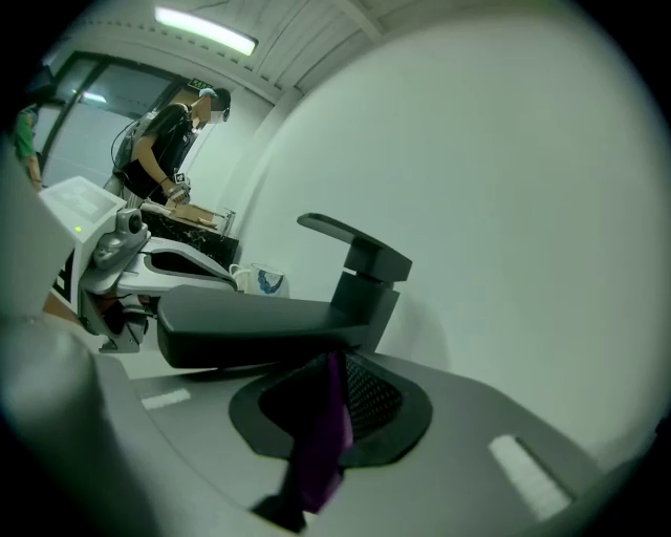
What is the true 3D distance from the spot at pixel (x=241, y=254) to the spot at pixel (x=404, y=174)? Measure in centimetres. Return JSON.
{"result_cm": 72.0}
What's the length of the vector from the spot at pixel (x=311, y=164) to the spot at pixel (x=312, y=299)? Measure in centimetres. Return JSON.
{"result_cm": 39.7}
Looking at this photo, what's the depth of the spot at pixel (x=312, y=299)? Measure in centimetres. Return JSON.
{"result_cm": 26.4}
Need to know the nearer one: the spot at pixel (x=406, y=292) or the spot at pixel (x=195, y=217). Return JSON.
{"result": "spot at pixel (x=406, y=292)"}
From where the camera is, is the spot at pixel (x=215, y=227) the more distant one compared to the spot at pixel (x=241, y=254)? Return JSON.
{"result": true}
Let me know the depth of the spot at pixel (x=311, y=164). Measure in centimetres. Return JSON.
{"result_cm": 42.1}
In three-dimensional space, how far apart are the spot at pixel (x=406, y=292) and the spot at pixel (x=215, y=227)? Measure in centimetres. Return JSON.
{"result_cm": 160.3}
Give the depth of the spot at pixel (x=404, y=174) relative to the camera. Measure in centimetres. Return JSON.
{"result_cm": 19.6}
